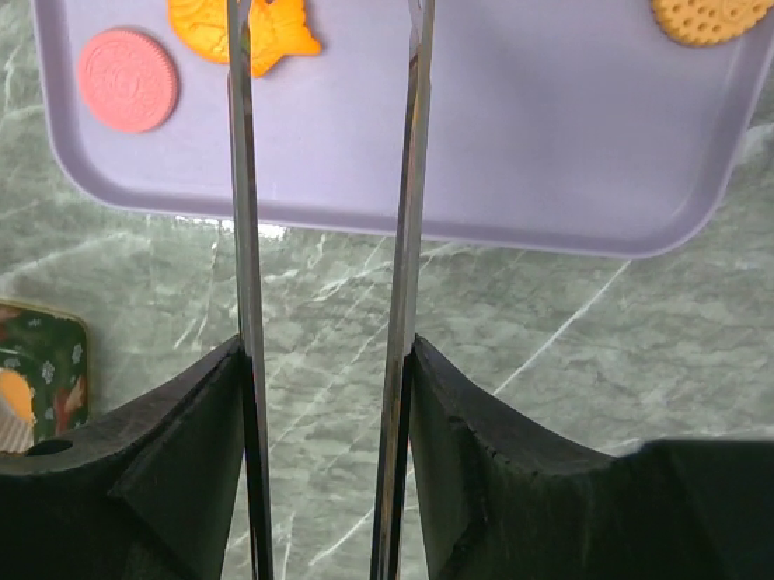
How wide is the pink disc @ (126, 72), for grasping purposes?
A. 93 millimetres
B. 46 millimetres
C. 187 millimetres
B
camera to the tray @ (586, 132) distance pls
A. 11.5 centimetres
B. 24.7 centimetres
B
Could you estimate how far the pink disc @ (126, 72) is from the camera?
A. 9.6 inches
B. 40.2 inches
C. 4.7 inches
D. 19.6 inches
A
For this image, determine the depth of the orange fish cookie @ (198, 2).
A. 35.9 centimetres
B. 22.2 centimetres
B
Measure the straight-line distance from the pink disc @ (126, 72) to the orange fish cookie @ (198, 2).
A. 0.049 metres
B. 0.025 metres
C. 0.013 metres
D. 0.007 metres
A
